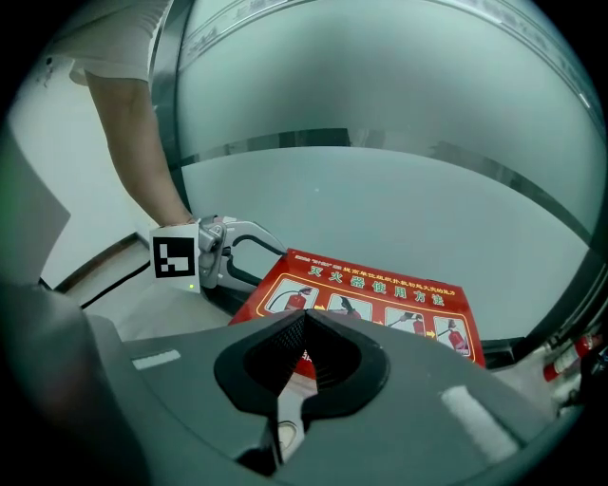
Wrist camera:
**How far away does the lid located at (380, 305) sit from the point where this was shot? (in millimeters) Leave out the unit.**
181

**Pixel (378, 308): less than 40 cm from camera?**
Yes

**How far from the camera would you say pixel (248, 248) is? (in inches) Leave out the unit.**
19.7

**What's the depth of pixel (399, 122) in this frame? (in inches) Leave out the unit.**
8.0

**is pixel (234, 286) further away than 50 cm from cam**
No

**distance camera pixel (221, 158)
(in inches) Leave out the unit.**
15.0

